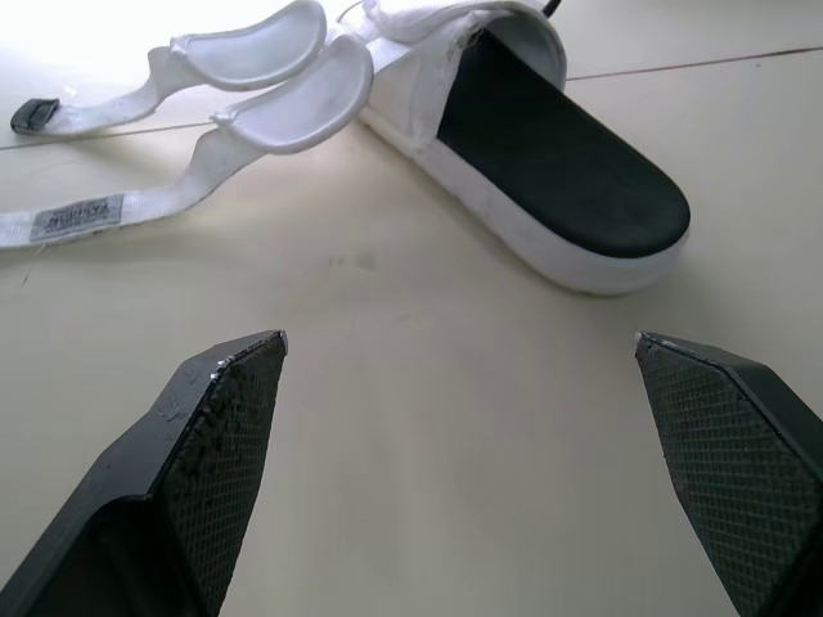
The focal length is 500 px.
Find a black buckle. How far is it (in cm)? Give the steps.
Pixel: (35, 112)
Edge pixels: (17, 132), (50, 99)
Apparent size = sqrt((50 - 17)**2 + (132 - 99)**2) = 47 px
Real size ~ 2.6 cm
Distance = focal length * real size / apparent size = 500 * 2.6 / 47 = 27.7 cm
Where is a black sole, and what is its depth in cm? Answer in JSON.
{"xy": [203, 437], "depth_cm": 6.3}
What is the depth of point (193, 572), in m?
0.06
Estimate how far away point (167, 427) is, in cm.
6.1
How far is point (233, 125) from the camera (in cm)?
20.6
